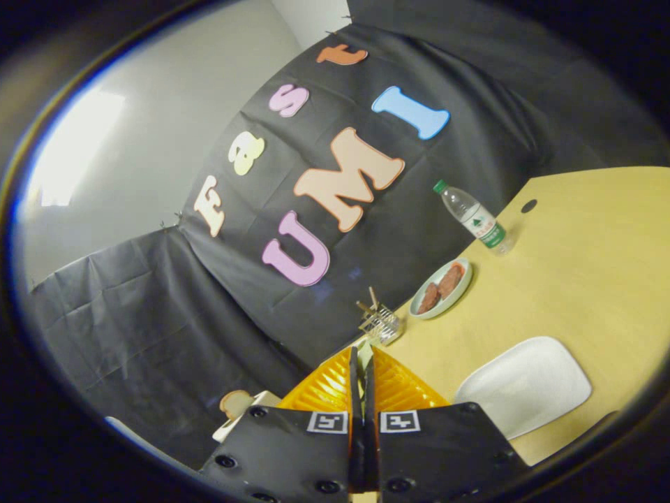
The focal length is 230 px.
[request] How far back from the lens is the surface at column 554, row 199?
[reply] about 33.9cm
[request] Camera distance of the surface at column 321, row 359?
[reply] about 105.3cm
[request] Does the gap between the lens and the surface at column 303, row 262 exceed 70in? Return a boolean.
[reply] false
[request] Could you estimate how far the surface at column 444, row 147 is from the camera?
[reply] about 69.4cm
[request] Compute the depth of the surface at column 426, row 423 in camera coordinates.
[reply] about 5.2cm
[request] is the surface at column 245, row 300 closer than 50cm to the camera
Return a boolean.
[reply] false
